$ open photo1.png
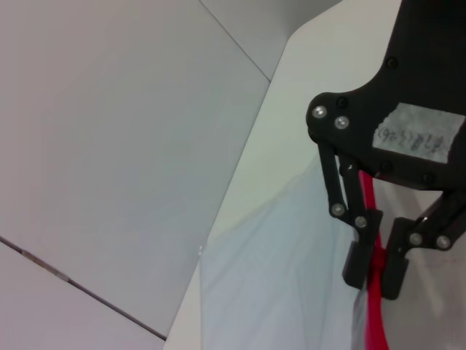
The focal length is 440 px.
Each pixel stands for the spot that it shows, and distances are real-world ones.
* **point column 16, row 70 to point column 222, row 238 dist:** 24.4cm
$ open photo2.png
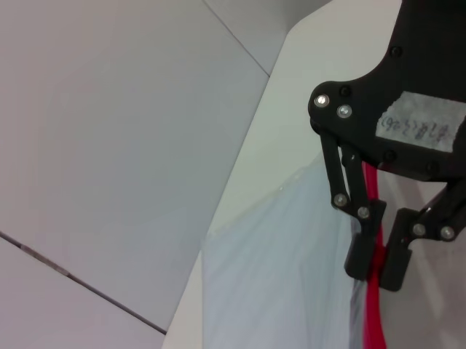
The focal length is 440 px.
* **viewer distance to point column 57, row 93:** 39.5cm
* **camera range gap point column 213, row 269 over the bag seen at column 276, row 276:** 7.6cm
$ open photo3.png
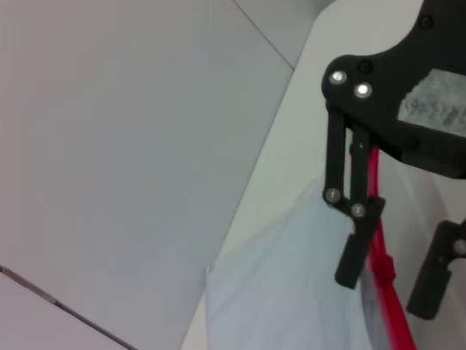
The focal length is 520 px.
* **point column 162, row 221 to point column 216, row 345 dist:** 11.5cm
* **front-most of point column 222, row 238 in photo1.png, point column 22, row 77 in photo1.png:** point column 22, row 77 in photo1.png
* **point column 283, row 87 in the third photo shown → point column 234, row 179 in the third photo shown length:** 15.1cm
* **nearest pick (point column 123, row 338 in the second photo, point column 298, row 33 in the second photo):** point column 123, row 338 in the second photo
